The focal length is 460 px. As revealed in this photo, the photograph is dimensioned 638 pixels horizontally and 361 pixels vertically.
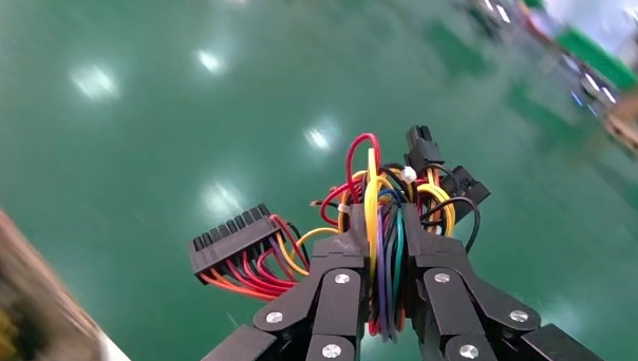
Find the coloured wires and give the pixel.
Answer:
[378,220]

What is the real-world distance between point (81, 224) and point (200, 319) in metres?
0.455

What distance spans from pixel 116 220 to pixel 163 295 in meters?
0.294

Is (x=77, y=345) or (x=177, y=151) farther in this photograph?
(x=177, y=151)

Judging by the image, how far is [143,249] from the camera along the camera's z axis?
1.413 meters

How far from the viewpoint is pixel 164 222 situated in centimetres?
150.7

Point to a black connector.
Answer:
[231, 245]

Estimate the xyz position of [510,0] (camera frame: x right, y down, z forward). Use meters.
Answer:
(1.803, -1.686, 4.301)

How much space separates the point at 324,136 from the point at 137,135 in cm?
78.1

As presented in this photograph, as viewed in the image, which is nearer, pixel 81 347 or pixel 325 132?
pixel 81 347

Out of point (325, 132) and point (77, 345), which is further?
point (325, 132)

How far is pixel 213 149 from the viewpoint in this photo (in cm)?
181.2

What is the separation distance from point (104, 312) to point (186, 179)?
1.831 ft

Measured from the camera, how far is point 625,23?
13.718 feet

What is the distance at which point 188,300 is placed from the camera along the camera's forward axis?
53.04 inches

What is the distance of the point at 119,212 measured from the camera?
147.6cm

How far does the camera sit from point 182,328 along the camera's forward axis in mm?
1279

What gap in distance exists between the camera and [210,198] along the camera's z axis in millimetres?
1640

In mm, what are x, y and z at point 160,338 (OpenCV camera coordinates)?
(-425, 426, 1241)
